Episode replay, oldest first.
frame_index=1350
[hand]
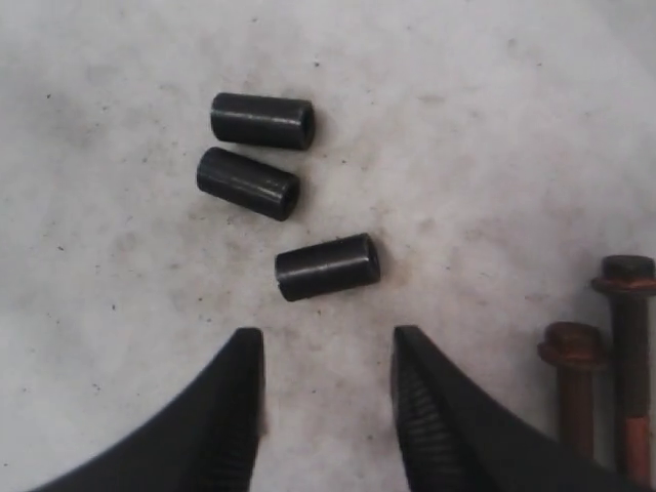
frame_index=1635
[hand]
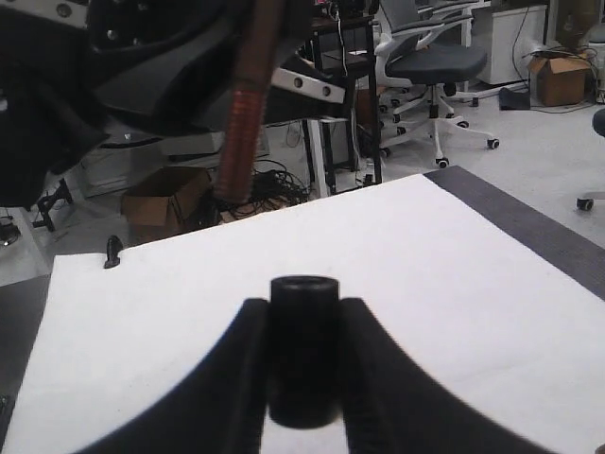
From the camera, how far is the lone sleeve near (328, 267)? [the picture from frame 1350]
0.168 meters
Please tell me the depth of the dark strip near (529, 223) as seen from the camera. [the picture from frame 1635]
0.623 meters
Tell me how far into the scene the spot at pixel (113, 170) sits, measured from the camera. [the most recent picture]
3.058 meters
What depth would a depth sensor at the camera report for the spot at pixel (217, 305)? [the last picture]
0.559 meters
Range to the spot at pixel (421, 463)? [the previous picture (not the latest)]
0.093 meters
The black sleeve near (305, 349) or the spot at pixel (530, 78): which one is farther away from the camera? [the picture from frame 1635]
the spot at pixel (530, 78)
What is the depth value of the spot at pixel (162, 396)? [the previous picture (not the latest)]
0.202 meters
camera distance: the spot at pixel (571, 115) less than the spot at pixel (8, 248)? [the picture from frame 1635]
no
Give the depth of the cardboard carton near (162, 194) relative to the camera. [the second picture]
2.076 meters
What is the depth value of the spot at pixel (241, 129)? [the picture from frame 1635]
0.105 meters
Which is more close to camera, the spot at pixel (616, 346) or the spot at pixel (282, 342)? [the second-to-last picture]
the spot at pixel (616, 346)
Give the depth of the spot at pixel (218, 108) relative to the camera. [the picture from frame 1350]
0.175 meters
